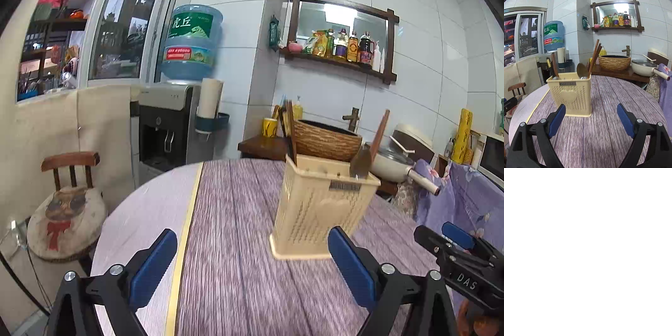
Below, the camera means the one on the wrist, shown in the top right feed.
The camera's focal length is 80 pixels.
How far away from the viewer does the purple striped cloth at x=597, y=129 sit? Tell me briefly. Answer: It's about 9.0 inches away.
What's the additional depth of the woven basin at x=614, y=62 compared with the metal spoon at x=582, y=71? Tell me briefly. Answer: Roughly 18.5 inches.
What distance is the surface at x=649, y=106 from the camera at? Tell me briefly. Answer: Roughly 10.9 inches from the viewpoint.
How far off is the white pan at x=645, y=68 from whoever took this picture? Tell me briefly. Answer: Roughly 21.3 inches.
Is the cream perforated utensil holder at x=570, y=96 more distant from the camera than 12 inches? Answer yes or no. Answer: no
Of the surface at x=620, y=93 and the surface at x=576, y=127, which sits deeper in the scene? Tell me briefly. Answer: The surface at x=620, y=93 is deeper.
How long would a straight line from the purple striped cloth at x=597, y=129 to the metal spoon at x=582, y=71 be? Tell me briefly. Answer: 7.6 inches
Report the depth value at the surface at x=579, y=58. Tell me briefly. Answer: It's roughly 37.0 inches from the lens.
